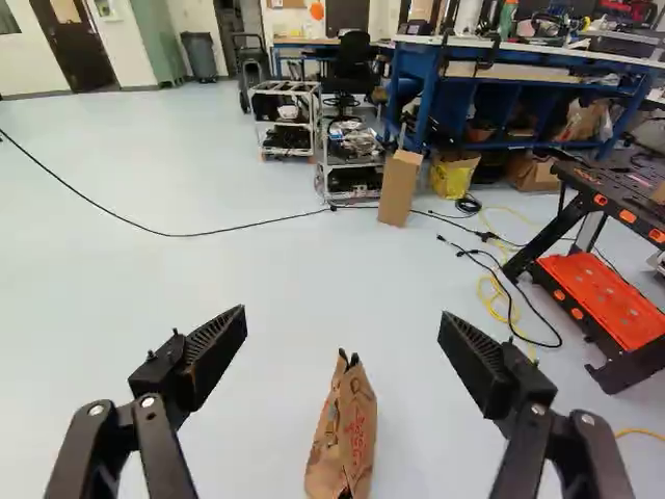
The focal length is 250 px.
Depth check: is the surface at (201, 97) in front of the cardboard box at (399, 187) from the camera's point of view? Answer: no
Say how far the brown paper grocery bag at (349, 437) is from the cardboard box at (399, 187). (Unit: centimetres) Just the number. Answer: 135.4
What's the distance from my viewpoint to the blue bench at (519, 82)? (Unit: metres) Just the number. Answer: 1.502
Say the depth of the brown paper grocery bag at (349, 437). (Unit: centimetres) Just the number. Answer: 60.4
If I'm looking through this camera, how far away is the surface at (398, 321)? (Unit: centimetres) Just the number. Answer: 116.0
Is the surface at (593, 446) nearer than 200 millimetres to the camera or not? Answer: yes
